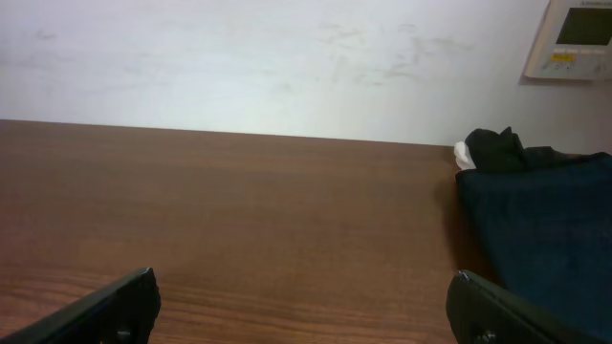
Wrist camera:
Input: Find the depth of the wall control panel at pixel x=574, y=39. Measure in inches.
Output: 20 inches.
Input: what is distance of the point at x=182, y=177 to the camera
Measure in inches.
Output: Roughly 19 inches from the viewpoint.
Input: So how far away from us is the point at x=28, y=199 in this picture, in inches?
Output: Maybe 17 inches.
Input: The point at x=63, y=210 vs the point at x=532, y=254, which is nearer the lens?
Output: The point at x=532, y=254 is the nearer one.
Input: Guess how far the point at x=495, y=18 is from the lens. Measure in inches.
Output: The depth is 20 inches.
